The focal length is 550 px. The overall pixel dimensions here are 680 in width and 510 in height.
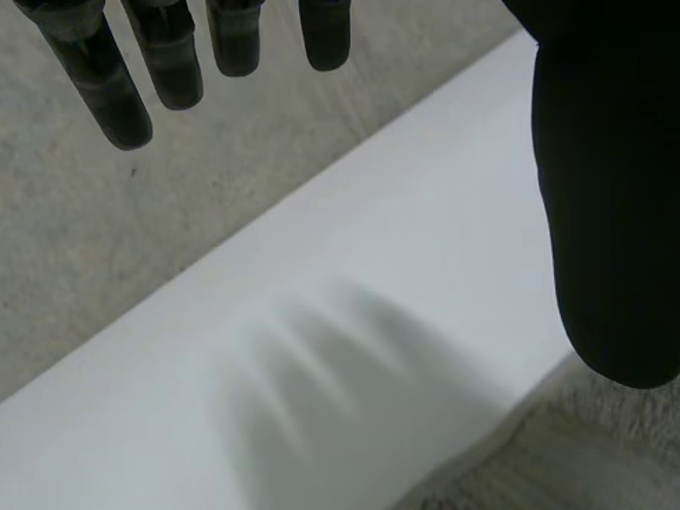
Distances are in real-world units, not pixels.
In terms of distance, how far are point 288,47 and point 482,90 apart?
18.6 centimetres

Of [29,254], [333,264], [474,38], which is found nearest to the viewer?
[333,264]

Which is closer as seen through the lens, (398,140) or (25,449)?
(25,449)

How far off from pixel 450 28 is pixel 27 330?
512 millimetres

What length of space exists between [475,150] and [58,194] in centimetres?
34.7

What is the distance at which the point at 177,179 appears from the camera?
503 millimetres

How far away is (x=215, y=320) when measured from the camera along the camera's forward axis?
37.1cm

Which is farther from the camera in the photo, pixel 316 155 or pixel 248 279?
pixel 316 155

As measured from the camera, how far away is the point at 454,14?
0.584m

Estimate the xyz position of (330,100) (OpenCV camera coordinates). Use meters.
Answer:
(-0.010, -0.154, 0.547)

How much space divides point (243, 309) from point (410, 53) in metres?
0.352

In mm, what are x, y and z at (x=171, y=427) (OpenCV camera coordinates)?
(-88, 90, 280)

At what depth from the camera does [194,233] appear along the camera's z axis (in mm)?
519

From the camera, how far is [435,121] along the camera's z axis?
495 millimetres

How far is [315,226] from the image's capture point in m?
0.425

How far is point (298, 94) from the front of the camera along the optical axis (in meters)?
0.534

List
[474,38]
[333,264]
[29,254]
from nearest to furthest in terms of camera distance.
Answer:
[333,264]
[29,254]
[474,38]

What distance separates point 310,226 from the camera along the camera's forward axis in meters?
0.429

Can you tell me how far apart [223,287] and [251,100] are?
0.196 metres

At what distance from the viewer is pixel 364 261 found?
1.071 feet

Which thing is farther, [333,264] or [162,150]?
[162,150]

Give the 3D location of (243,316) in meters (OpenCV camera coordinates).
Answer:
(-0.063, 0.040, 0.354)

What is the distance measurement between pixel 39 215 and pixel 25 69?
0.117 m
